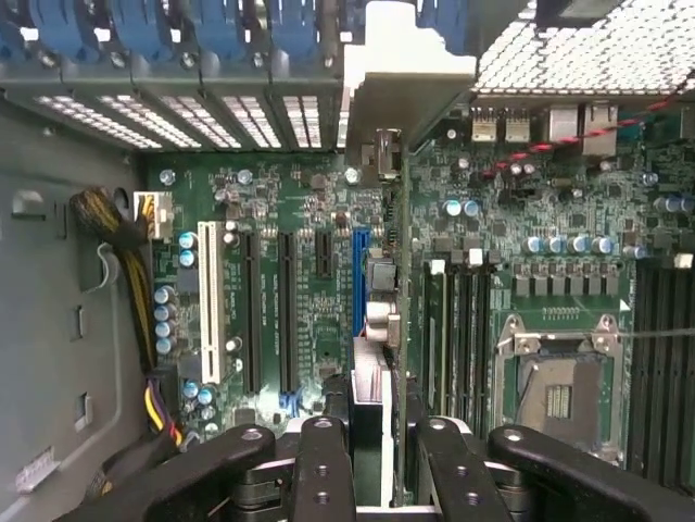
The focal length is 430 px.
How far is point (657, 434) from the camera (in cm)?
25.1
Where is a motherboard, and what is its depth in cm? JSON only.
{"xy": [276, 269], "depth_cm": 23.6}
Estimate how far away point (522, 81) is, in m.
0.181
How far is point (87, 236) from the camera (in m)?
0.185
